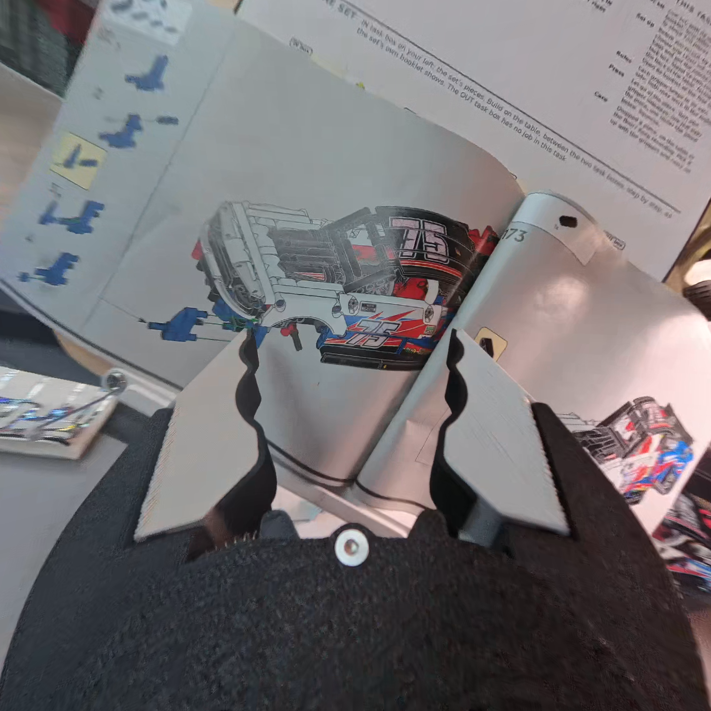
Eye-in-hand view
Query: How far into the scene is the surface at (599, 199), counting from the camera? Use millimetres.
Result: 170 mm.
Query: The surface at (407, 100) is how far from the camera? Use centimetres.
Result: 16.6 cm.
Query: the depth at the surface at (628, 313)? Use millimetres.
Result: 170 mm.
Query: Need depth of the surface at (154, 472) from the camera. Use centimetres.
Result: 6.8 cm.
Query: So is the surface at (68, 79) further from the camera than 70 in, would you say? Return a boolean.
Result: True
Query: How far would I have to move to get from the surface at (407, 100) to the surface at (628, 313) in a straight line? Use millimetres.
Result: 173 mm.
